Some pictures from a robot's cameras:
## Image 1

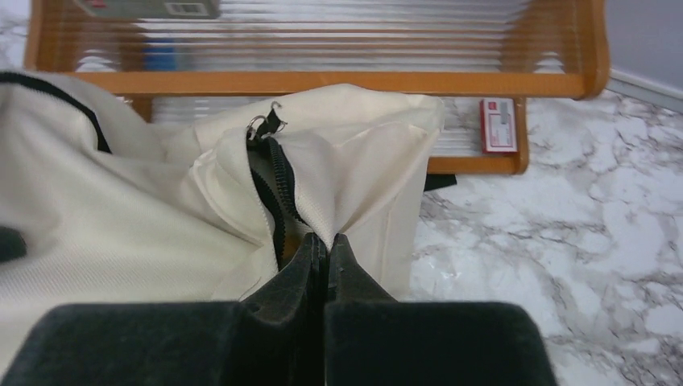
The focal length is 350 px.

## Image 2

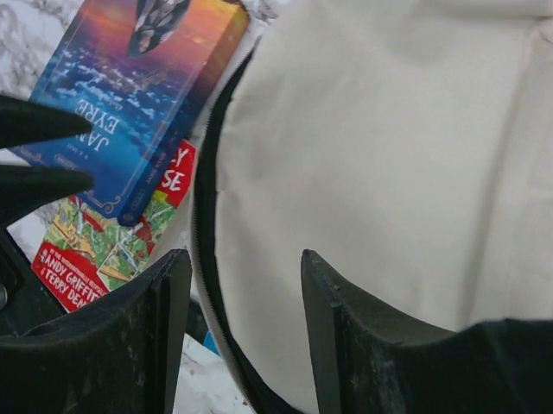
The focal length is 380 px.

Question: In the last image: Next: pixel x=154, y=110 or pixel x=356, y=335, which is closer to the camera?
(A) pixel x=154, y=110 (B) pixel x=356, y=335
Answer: (B) pixel x=356, y=335

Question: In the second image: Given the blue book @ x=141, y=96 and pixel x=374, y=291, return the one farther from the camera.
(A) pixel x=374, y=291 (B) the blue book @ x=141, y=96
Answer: (B) the blue book @ x=141, y=96

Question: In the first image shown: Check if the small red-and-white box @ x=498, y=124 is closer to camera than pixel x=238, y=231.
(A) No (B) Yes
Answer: (A) No

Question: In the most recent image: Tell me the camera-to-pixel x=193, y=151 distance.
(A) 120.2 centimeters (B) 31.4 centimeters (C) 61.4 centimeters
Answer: (B) 31.4 centimeters

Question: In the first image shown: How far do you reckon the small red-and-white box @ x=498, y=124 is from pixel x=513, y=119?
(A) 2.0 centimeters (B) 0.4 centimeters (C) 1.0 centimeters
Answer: (A) 2.0 centimeters

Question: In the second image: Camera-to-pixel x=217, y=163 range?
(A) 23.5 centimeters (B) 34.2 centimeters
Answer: (A) 23.5 centimeters

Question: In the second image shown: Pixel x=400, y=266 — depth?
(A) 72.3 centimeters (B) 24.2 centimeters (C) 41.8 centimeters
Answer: (B) 24.2 centimeters

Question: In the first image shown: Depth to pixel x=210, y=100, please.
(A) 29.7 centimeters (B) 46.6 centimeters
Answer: (B) 46.6 centimeters

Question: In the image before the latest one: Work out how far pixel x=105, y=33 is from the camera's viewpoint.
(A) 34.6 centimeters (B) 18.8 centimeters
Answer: (A) 34.6 centimeters

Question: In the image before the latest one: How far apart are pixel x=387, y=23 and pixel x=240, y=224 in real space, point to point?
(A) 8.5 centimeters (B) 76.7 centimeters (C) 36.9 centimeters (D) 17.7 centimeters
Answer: (C) 36.9 centimeters

